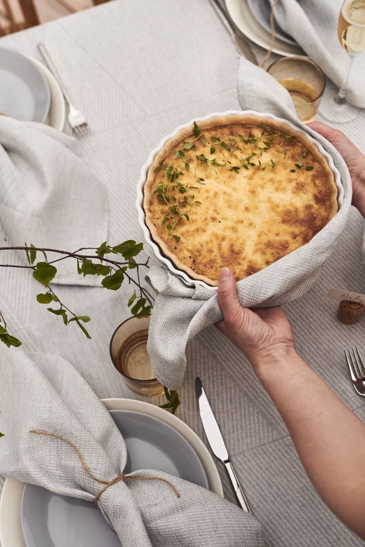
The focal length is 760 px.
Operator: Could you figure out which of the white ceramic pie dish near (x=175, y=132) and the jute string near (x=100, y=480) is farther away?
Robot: the white ceramic pie dish
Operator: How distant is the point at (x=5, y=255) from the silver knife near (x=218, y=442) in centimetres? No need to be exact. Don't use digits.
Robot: forty-five centimetres
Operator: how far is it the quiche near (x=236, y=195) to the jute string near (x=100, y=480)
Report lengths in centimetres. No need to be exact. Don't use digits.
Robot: forty-four centimetres
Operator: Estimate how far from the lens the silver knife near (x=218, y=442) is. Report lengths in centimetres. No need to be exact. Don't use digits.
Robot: one hundred six centimetres
